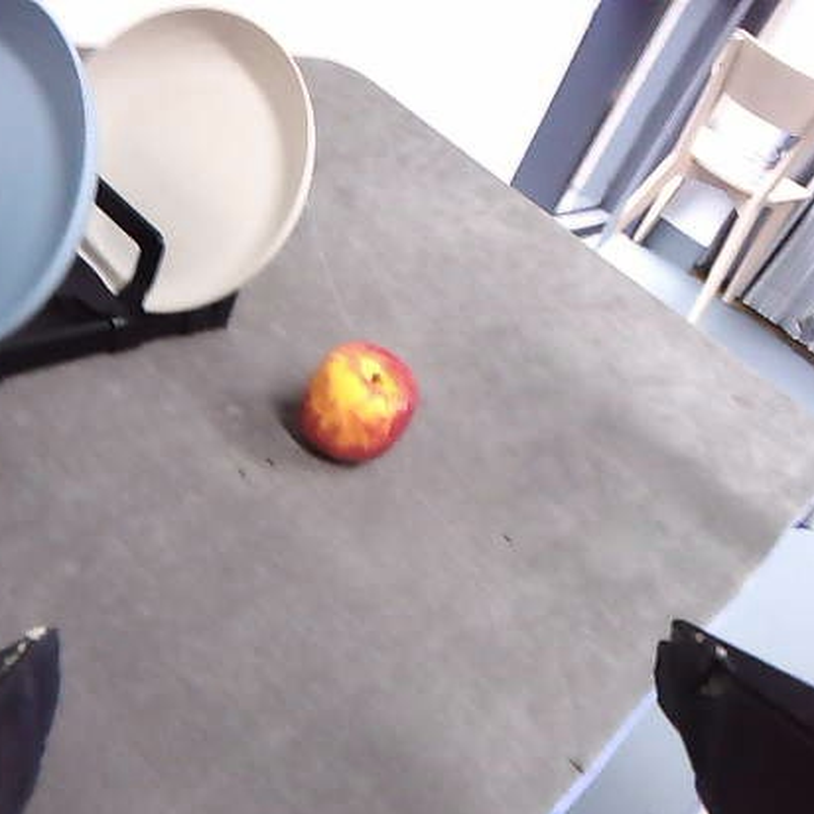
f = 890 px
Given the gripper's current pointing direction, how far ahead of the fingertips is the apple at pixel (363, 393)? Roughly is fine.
41 centimeters.
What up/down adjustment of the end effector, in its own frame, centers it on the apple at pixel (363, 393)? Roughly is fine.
7 centimeters down.
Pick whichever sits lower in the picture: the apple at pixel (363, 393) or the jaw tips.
The jaw tips.
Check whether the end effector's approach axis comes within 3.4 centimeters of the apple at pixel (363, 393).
No.
